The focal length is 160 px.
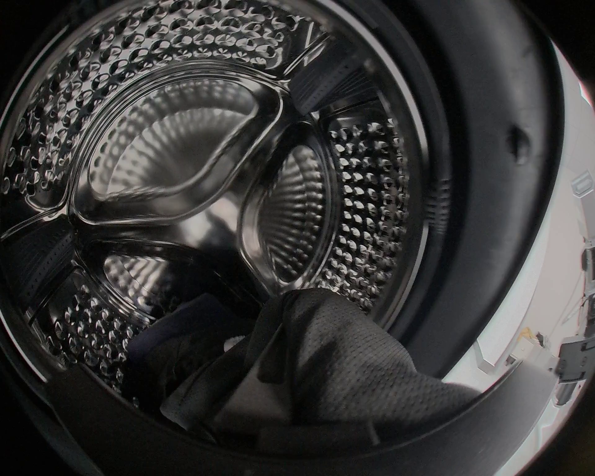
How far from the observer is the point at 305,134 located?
264 mm

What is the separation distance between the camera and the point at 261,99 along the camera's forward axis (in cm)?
21.0

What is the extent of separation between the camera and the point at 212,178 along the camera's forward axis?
19.5cm

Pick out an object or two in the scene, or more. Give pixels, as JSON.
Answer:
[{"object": "black garment", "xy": [335, 372]}]

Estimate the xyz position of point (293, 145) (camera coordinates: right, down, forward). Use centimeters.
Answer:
(-0.6, -16.4, 26.3)

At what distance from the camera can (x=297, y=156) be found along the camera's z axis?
0.277 m

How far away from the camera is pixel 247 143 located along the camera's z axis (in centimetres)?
21.0

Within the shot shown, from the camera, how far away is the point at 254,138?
21.4cm

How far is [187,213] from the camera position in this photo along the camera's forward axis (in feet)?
0.636

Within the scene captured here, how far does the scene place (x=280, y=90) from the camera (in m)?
0.210
